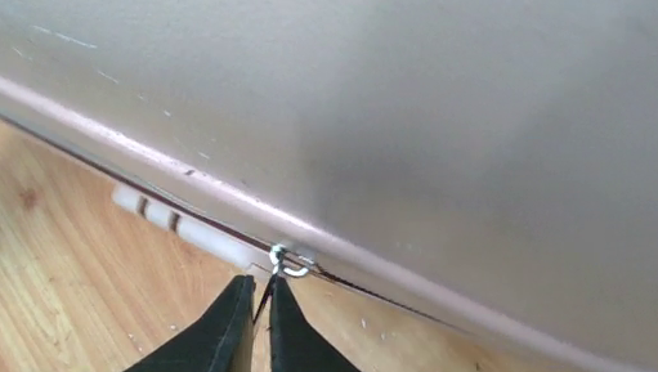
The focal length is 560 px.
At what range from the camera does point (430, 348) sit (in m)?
0.239

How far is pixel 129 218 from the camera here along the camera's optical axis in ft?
1.021

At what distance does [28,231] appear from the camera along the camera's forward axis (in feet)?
1.080

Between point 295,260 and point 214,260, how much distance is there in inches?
6.43

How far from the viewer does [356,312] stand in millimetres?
254

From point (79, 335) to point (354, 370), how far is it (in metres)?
0.255

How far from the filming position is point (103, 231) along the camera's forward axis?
0.313m

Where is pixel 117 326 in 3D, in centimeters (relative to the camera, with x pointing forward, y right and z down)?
(28.6, -11.4, 7.6)

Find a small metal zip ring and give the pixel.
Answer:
[289,261]

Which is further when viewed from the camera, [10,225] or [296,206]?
[10,225]

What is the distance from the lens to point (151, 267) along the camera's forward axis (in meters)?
0.294

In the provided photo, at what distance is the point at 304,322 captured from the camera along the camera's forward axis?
10.5 centimetres

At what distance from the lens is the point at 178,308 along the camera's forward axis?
280 millimetres

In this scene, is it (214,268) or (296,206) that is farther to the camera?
(214,268)

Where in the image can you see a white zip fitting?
(166,220)

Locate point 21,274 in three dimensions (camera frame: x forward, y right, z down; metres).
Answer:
(0.318, -0.187, 0.054)

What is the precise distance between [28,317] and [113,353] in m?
0.067

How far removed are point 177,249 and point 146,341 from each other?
0.051m

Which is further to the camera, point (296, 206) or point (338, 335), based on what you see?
point (338, 335)
